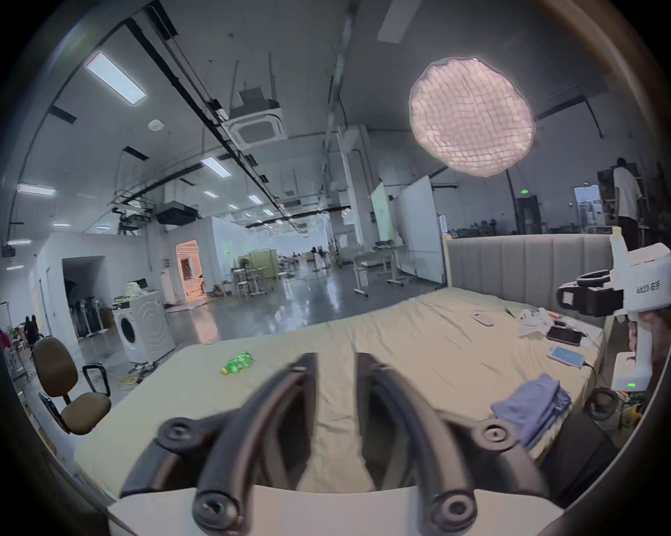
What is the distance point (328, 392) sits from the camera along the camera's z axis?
1.854 ft

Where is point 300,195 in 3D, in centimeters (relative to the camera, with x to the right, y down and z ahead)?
(-151.2, -310.5, 792.7)

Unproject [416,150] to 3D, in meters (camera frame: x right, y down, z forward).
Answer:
(3.438, -5.114, 7.144)

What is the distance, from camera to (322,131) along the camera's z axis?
586.6cm

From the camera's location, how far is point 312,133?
5.91 meters

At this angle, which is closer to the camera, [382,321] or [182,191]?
[382,321]

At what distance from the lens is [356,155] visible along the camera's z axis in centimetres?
617.1

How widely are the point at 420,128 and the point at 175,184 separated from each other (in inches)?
312.90

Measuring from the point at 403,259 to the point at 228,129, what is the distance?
444.8 cm

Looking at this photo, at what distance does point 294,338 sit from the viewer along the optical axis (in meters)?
1.05

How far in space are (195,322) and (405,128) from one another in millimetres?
9163

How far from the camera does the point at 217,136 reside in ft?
9.69

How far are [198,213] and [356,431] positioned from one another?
8.46m

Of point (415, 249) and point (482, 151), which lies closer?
point (482, 151)

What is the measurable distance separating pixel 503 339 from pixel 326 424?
0.70 m

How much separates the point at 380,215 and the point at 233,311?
4.12 meters

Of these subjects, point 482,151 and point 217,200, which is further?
point 217,200

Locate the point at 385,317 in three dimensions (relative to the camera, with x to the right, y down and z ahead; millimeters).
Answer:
(288, 283, 1110)

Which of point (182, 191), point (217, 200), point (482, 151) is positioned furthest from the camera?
point (217, 200)

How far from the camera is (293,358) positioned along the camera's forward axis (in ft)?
2.68

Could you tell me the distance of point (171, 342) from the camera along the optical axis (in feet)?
6.69

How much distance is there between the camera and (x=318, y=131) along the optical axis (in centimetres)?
579.5

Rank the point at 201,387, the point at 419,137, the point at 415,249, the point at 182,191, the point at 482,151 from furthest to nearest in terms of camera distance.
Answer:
1. the point at 182,191
2. the point at 415,249
3. the point at 419,137
4. the point at 482,151
5. the point at 201,387
